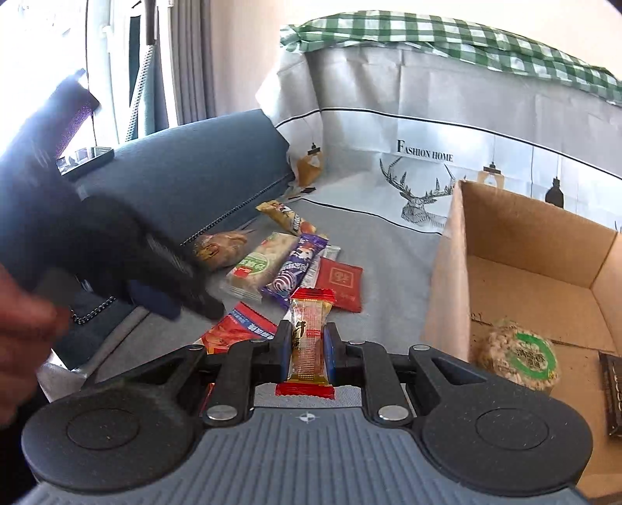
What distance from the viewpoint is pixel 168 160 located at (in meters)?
0.33

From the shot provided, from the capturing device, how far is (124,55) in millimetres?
610

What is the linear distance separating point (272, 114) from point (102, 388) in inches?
23.65

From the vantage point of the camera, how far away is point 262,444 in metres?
0.05

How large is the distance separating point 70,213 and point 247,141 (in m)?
0.42

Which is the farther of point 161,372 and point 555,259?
point 555,259

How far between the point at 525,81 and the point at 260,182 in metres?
0.63

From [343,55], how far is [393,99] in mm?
156

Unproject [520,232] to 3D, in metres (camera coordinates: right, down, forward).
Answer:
(0.286, -0.038, 0.314)

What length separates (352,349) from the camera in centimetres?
9.5

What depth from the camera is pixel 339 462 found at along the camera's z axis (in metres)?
0.04

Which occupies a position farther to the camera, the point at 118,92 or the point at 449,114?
the point at 118,92

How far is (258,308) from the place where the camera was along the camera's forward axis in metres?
0.32

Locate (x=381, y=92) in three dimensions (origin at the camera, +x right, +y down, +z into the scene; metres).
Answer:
(0.164, -0.373, 0.553)

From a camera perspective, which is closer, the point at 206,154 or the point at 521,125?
the point at 206,154

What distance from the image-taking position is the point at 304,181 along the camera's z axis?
24.90 inches

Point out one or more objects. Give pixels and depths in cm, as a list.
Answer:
- small candy bar (309, 334): 12.7 cm
- yellow packet (288, 217): 43.8 cm
- green-label pack (261, 263): 34.6 cm
- brown bag (222, 248): 34.8 cm
- open cardboard box (537, 240): 30.5 cm
- purple bar (296, 263): 35.0 cm

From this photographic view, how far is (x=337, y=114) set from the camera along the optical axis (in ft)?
1.92
